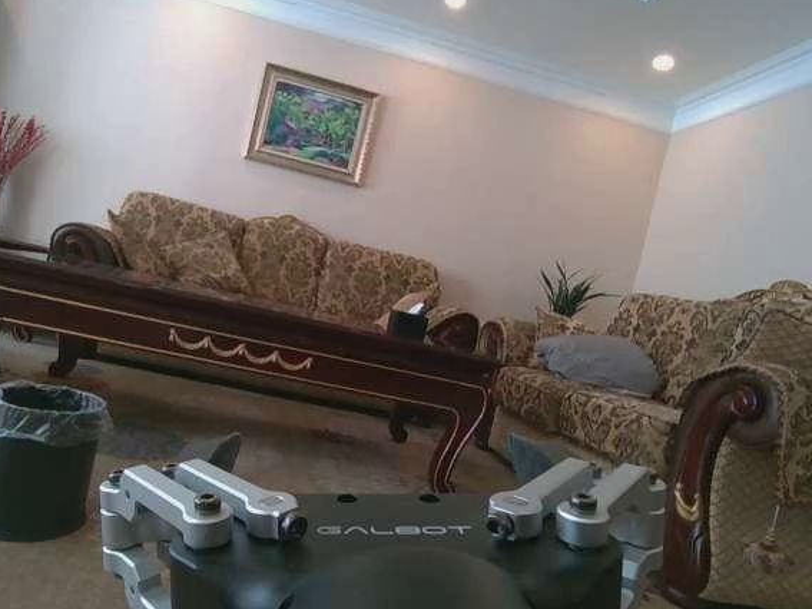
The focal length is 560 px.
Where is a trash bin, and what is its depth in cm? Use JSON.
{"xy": [40, 427], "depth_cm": 107.5}
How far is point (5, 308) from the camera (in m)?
1.678
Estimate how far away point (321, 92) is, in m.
3.776
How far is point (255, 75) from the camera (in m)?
3.723
